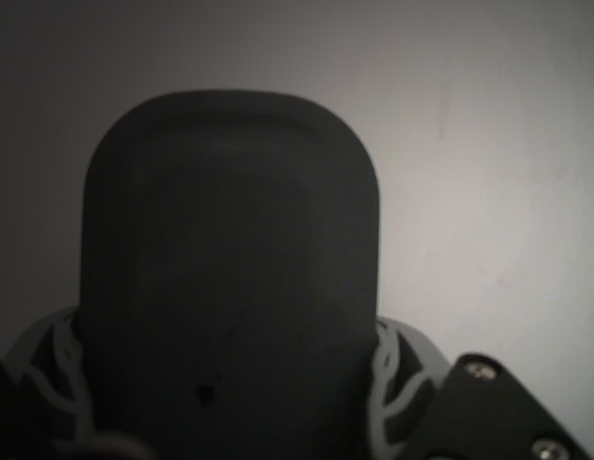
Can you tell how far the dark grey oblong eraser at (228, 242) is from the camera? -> Around 96 mm.
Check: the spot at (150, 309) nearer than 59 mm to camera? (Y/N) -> N.
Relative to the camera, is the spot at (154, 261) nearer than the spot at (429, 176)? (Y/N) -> Y.
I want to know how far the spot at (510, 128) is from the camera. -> Around 237 mm.
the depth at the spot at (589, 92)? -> Around 239 mm.
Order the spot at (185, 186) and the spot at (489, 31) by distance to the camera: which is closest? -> The spot at (185, 186).
